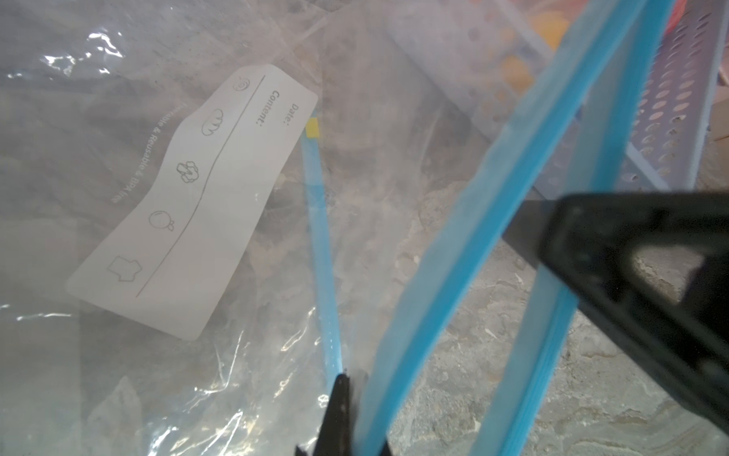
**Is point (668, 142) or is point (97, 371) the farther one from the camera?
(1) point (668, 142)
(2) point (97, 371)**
1

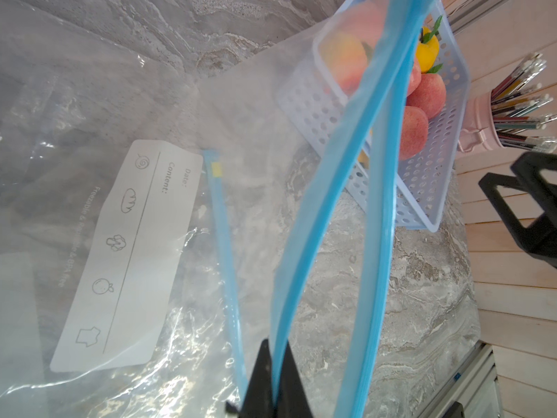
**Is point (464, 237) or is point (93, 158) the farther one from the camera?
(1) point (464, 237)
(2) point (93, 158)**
1

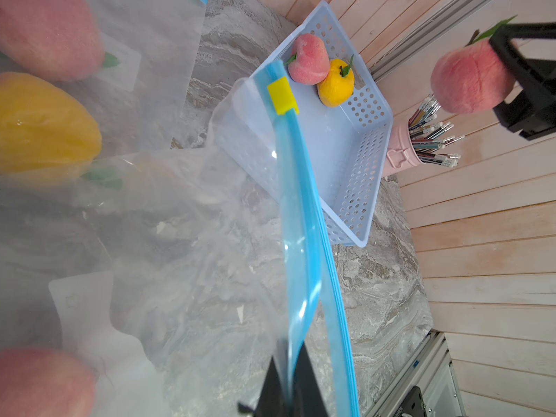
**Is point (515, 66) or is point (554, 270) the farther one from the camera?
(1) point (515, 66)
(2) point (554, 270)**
2

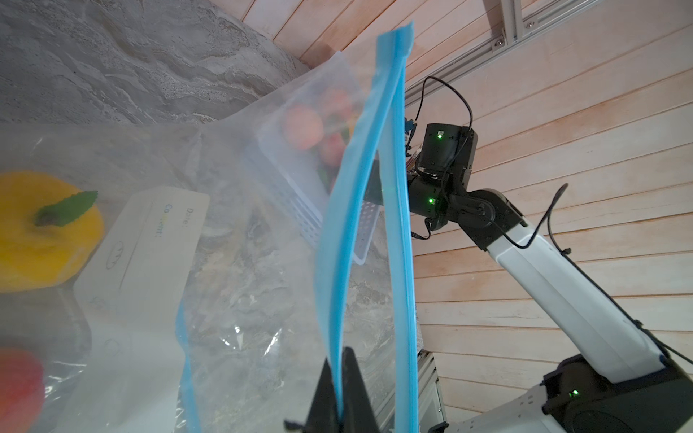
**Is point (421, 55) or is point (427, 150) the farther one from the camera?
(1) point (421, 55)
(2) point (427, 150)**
1

